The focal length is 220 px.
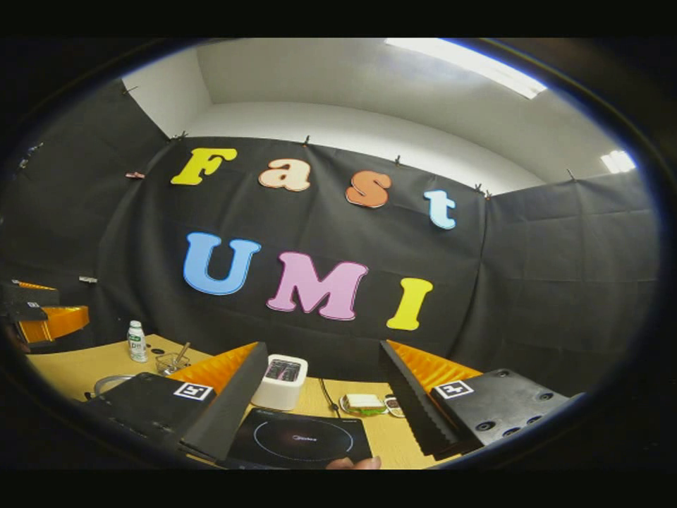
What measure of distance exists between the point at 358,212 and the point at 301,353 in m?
0.669

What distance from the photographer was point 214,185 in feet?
2.576

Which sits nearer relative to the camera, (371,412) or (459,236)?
(371,412)

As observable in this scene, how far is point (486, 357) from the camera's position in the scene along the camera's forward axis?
0.685 meters

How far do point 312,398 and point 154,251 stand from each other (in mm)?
973

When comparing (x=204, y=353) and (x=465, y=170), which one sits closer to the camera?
(x=204, y=353)

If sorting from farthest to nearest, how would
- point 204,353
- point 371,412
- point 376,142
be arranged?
point 376,142 > point 204,353 > point 371,412

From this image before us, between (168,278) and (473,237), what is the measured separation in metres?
1.455

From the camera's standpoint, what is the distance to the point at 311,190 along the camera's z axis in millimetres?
831

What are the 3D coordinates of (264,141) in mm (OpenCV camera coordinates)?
(-346, -641, 852)

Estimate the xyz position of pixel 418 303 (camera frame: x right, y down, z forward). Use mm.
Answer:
(336, 226, 819)

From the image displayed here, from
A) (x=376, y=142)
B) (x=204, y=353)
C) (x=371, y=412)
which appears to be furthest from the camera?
(x=376, y=142)

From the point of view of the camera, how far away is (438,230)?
87.7 cm

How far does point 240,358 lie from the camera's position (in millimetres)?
105

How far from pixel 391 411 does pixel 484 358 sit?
0.588 metres

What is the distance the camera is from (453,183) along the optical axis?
929 millimetres

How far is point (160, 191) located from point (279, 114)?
0.832m

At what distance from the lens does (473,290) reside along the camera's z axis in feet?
2.825

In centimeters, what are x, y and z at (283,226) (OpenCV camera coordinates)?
(-21.0, -12.4, 79.7)

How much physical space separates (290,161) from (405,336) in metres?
0.979

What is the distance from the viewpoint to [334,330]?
76.2cm

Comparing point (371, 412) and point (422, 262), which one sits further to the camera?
point (422, 262)

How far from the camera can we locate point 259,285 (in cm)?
75.3
